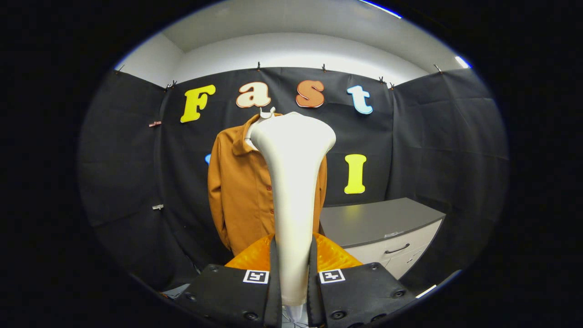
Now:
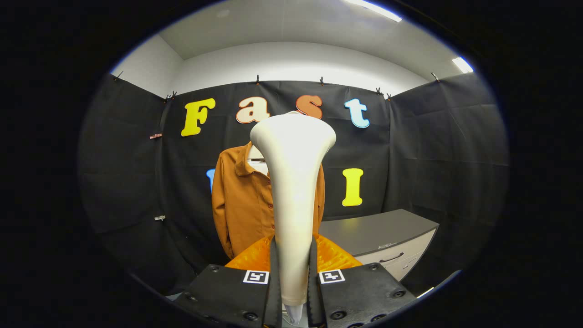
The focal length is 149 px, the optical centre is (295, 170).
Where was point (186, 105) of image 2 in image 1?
[186, 93]
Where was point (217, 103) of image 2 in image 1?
[218, 89]
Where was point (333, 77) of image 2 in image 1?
[335, 64]
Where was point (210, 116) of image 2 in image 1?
[210, 101]
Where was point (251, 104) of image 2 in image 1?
[252, 89]
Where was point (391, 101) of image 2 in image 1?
[394, 90]
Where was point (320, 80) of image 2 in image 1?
[322, 67]
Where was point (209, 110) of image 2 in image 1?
[209, 96]
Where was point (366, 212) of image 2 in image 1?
[369, 200]
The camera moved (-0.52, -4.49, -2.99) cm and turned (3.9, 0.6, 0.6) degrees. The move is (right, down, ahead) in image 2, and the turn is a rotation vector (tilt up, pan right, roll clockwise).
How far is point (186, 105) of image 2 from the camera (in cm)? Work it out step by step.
Match in image 1: (186, 93)
Lens distortion: too large to triangulate
Depth by eye ≈ 84.8 cm
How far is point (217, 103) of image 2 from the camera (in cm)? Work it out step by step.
Match in image 1: (218, 89)
Lens distortion: too large to triangulate
Depth by eye ≈ 88.7 cm
